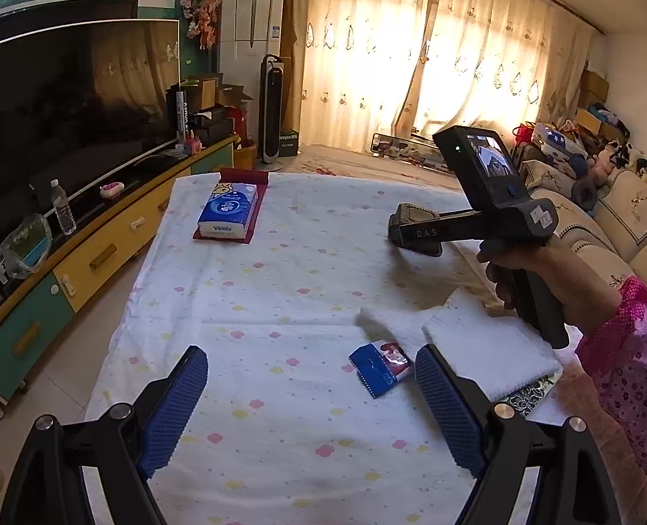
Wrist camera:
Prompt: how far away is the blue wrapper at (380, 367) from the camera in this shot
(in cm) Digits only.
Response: 19.9

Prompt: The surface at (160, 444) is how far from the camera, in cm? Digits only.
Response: 6.2

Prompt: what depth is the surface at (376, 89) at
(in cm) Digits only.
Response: 232.8

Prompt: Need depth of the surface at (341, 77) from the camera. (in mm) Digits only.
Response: 2317

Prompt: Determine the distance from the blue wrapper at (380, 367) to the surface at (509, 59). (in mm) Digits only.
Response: 2999

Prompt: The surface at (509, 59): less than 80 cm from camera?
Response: nope

